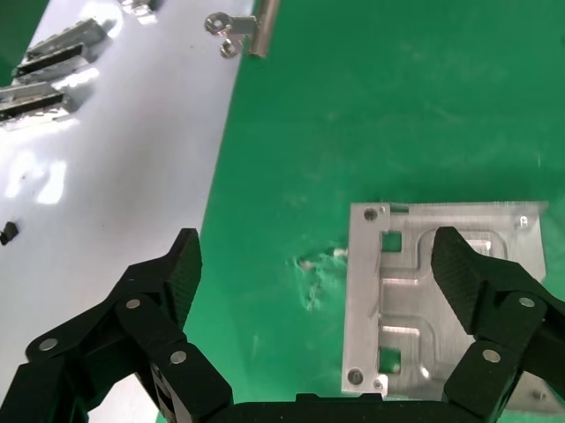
Is the spot at (335, 180) nearer to the camera than the spot at (27, 270), or the other way round? the spot at (335, 180)
Distance of the spot at (231, 63) from the lens? 45.2cm
How far does the camera sit from the spot at (227, 181)? 29.1cm
How far does the spot at (274, 84) sit from the spot at (231, 63)? 16.3cm
From the camera, how far is the spot at (275, 391)? 22.4cm
